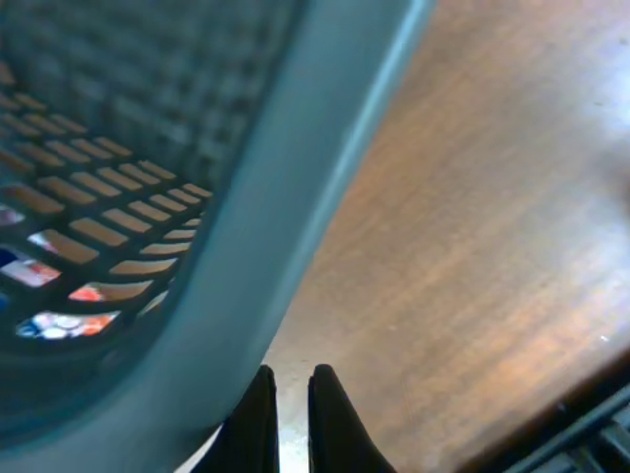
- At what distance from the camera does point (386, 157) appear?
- About 12.9 inches from the camera.
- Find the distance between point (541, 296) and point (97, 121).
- About 14.6 inches, straight-line.
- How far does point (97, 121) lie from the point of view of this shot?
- It's about 12.8 inches away.
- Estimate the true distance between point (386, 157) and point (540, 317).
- It's about 6.9 inches.
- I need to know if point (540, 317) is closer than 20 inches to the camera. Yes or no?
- yes
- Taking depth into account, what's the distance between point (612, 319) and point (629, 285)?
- Roughly 1.1 inches in a straight line.
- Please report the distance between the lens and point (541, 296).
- Close to 13.1 inches.
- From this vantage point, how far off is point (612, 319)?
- Approximately 13.0 inches.
